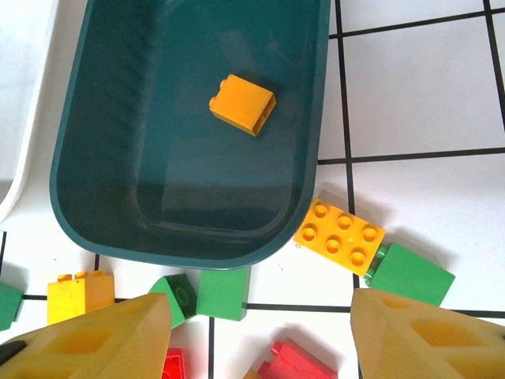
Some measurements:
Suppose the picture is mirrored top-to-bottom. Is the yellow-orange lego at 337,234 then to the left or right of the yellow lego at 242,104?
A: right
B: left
A
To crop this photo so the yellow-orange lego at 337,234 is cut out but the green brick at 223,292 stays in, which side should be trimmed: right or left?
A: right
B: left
A
